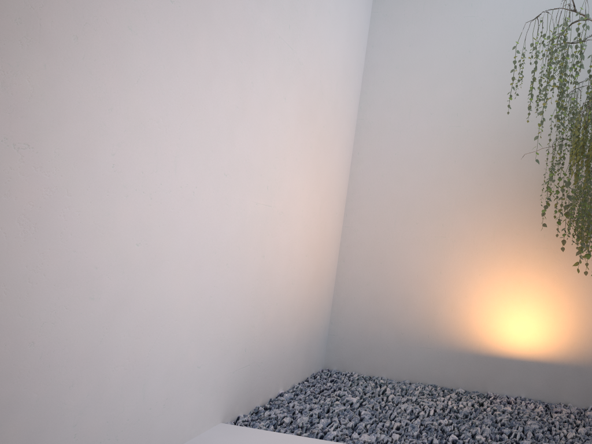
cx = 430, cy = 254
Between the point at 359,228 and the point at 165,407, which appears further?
the point at 359,228

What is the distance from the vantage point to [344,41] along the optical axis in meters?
3.46

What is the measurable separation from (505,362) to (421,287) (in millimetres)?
878

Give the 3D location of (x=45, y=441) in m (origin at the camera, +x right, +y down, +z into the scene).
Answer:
(-1.15, 0.56, 1.46)

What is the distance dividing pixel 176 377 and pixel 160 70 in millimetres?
1218

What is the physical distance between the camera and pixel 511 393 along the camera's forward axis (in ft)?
12.2

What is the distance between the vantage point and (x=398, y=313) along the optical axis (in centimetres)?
385

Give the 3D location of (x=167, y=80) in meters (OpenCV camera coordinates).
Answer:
(-0.98, -0.63, 1.77)

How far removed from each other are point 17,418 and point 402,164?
293 centimetres

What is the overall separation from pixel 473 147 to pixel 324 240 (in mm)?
1345

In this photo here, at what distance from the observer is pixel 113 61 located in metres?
1.53

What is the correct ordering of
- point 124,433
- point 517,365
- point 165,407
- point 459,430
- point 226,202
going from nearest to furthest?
1. point 124,433
2. point 165,407
3. point 226,202
4. point 459,430
5. point 517,365

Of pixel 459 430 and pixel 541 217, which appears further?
pixel 541 217

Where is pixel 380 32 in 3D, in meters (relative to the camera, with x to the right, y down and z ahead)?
(-0.46, -1.80, 3.94)

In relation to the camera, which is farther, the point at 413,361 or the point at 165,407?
the point at 413,361

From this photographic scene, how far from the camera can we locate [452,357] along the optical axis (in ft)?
12.4

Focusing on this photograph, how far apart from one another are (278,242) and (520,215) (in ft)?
6.01

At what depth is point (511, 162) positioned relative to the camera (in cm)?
377

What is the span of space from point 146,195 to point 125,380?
0.67 m

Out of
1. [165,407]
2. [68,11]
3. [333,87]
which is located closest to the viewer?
[68,11]

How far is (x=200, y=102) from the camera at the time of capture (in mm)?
1968

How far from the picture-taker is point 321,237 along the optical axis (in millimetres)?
3494

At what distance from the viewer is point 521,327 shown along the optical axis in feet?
12.2
